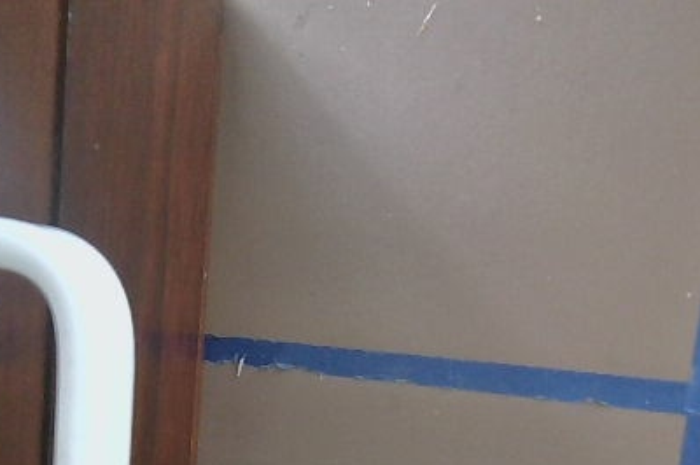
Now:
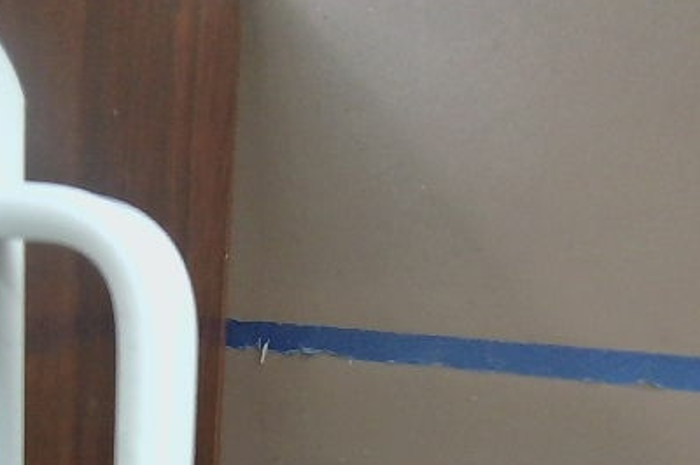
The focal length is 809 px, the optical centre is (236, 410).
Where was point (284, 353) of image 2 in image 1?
[259, 368]
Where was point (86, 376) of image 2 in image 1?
hidden
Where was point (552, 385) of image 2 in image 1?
[507, 402]
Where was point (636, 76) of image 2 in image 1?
[586, 117]
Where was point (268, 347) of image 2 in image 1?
[244, 361]
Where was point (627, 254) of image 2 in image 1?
[577, 281]
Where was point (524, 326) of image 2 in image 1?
[482, 346]
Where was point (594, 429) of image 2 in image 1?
[546, 443]
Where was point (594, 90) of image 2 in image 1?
[547, 129]
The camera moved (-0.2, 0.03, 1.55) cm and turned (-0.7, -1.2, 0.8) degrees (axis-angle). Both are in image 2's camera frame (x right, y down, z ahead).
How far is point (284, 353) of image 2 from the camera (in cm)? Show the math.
In image 1: (259, 368)
Lens distortion: small
Without the rotation = (259, 368) rotated by (0.7, 1.2, -0.8) degrees = (275, 358)
Disparity in x = 275 − 284 = -9 px, too small to triangulate
Depth by eye ≈ 26.5 cm
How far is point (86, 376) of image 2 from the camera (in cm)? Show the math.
In image 1: hidden, so can't triangulate
Depth by eye ≈ 16.6 cm
